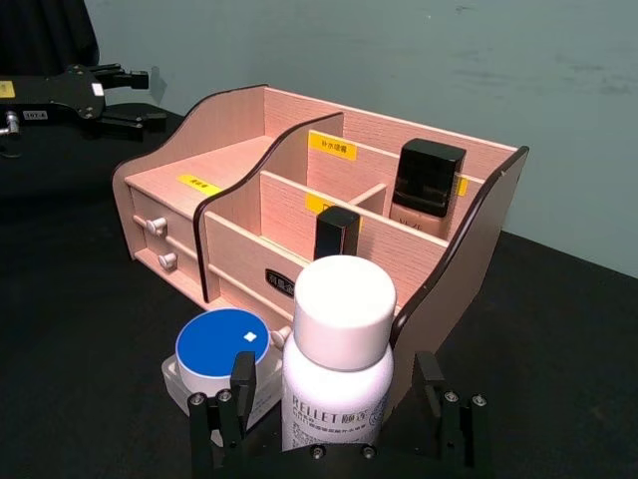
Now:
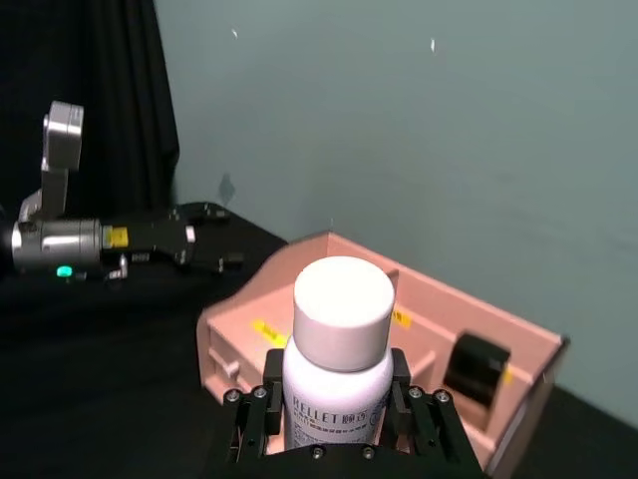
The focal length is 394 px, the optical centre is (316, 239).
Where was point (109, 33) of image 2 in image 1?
out of view
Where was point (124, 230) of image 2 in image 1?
[8, 83]
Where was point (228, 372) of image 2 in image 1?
[154, 227]
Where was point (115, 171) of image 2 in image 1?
[20, 71]
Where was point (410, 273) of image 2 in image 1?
[355, 111]
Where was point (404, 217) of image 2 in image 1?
[350, 77]
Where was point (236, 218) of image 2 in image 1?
[170, 114]
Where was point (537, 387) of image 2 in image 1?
[494, 179]
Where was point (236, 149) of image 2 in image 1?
[160, 30]
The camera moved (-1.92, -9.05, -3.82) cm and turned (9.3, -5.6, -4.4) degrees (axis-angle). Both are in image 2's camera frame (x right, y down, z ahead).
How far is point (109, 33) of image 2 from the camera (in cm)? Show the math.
In image 1: out of view, so can't triangulate
Depth by eye ≈ 87.2 cm
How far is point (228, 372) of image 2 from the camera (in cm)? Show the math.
In image 1: (154, 227)
Lens distortion: small
Corrected for the turn = (154, 227) rotated by (-9.3, 5.6, 4.4) degrees = (196, 280)
Parallax in y = 280 − 372 = -92 px
Pixels from centre = 280 − 239 = 41 px
Depth = (focal length × move down − pixels from centre × move ahead) ÷ parallax = (394 × (-9.05) − 41 × (-3.82)) ÷ (-92) = (-3565.7 − (-156.62)) ÷ (-92) = -3409.08 ÷ (-92) = 37.1 cm
